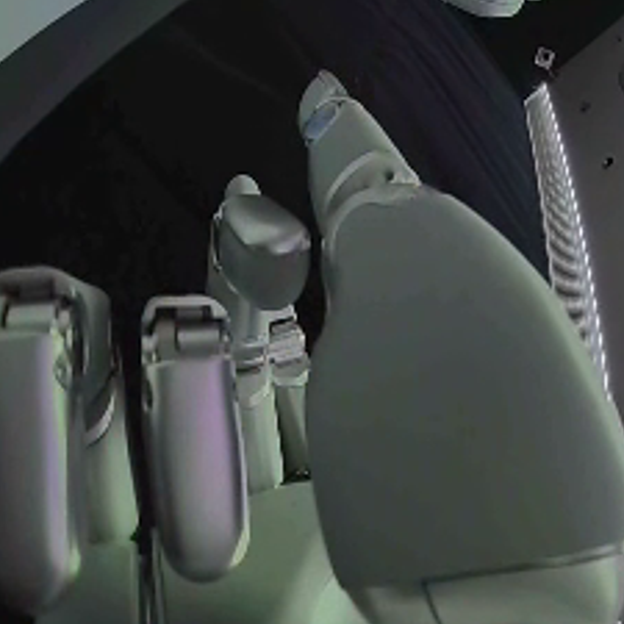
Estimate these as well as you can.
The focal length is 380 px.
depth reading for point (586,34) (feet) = 6
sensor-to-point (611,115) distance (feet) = 5
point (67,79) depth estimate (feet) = 1
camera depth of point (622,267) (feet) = 4
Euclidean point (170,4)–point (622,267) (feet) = 6
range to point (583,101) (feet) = 6
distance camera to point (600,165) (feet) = 5
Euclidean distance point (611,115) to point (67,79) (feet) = 8
